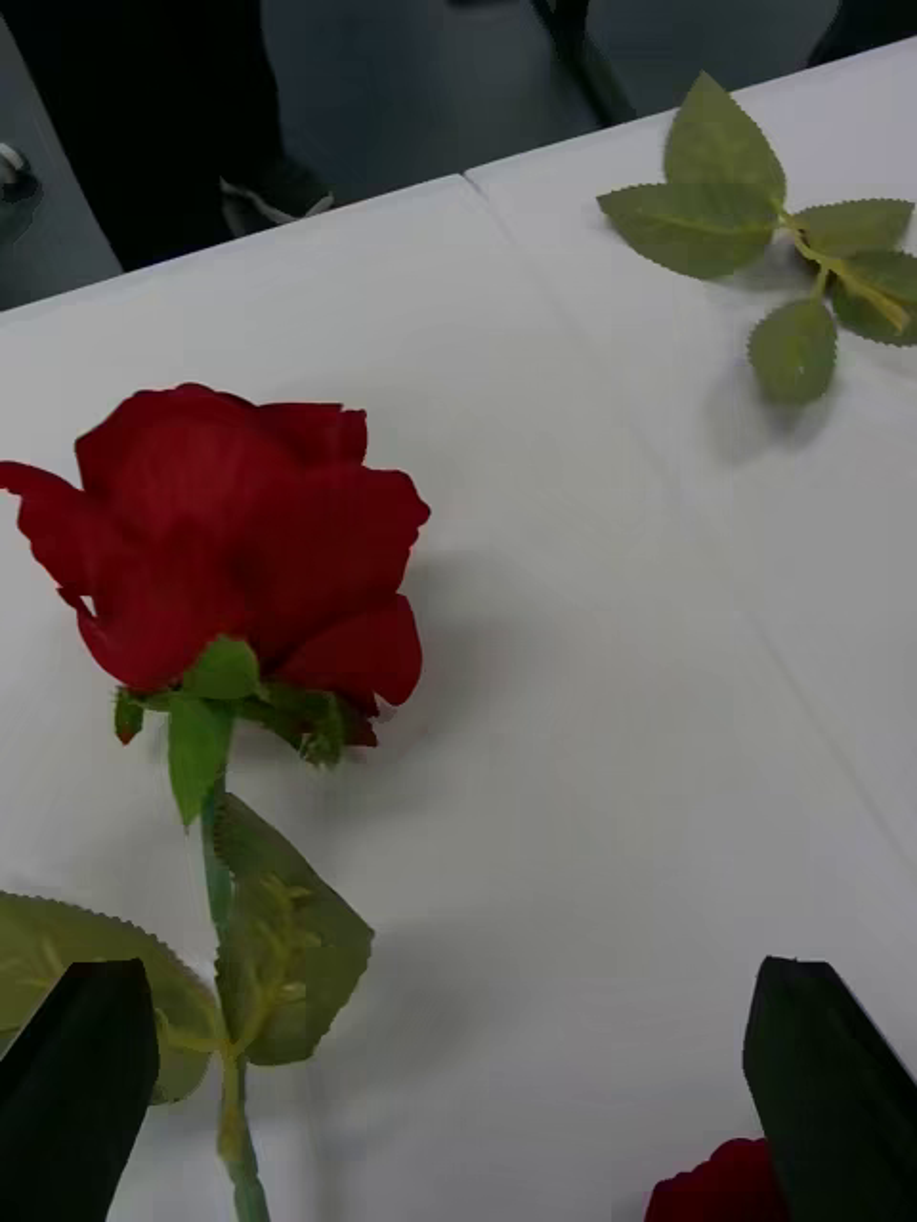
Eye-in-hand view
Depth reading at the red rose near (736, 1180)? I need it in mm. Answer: 146 mm.
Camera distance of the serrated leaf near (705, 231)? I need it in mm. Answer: 249 mm.
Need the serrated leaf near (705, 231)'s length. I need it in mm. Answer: 51 mm.
